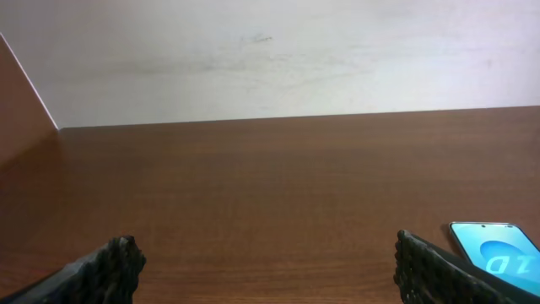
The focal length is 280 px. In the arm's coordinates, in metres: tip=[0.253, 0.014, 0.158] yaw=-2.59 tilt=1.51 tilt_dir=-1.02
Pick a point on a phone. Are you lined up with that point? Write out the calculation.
Phone: pixel (498, 247)
Where the gripper would land if lowered straight down: below the picture
Error right in the picture ≈ 0.222 m
Error up in the picture ≈ 0.126 m
Picture right, in the arm's axes = (cos(yaw), sin(yaw)) = (cos(-2.59), sin(-2.59)) = (-0.852, -0.524)
Picture up, in the arm's axes = (-sin(yaw), cos(yaw)) = (0.524, -0.852)
Move = error right · picture right + error up · picture up = 0.222 · (-0.852, -0.524) + 0.126 · (0.524, -0.852) = (-0.123, -0.224) m
Target = tip + move = (0.253, 0.014) + (-0.123, -0.224) = (0.130, -0.210) m
Length of the move = √((-0.123)² + (-0.224)²) = 0.256 m
Lined up (within 0.02 m)? 0.256 ≥ 0.02, so no
